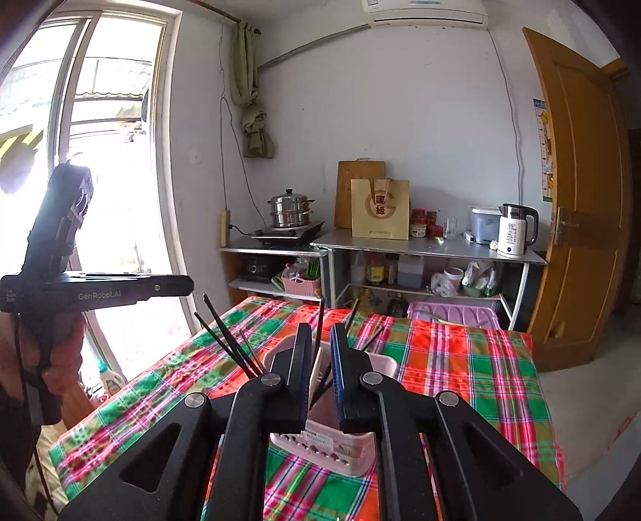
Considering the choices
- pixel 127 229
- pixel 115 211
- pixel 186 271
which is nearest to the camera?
pixel 186 271

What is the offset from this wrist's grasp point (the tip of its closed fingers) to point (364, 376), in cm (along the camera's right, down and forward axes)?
(1.5, 0.1, -5.1)

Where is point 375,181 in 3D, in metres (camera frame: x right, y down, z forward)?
(0.297, -0.455, 1.208)

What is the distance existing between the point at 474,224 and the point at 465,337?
3.172ft

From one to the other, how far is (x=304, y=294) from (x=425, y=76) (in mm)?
1574

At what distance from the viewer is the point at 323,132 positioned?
1490 mm

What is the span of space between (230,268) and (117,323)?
4.832 ft

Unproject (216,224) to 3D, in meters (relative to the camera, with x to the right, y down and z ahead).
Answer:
(-0.647, -0.284, 1.456)

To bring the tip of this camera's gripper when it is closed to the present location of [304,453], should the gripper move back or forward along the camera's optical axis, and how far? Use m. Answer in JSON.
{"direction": "forward", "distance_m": 0.132}

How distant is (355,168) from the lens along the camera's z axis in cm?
146.9

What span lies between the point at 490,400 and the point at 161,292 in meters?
0.485

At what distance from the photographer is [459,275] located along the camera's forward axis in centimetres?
130.2

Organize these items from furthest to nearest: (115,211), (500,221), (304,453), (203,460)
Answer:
(115,211) > (500,221) > (304,453) > (203,460)

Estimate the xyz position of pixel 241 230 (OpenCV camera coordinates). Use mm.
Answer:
(-543, -273, 1667)

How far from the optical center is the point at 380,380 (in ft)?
0.249

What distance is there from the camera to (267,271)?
156.1cm

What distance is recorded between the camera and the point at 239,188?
1.579 metres

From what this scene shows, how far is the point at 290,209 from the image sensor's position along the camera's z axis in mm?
1418

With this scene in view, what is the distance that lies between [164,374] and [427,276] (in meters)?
1.450

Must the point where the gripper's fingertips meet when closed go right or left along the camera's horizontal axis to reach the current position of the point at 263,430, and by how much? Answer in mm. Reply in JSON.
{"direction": "left", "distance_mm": 17}

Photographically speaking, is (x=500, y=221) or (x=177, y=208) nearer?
(x=500, y=221)

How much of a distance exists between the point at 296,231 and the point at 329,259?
24.9cm

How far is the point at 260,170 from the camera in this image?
1.736 meters

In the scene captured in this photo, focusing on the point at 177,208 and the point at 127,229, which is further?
the point at 127,229

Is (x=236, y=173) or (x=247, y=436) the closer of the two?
(x=247, y=436)

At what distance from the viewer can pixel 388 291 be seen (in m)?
1.568

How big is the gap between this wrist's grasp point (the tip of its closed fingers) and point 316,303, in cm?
128.8
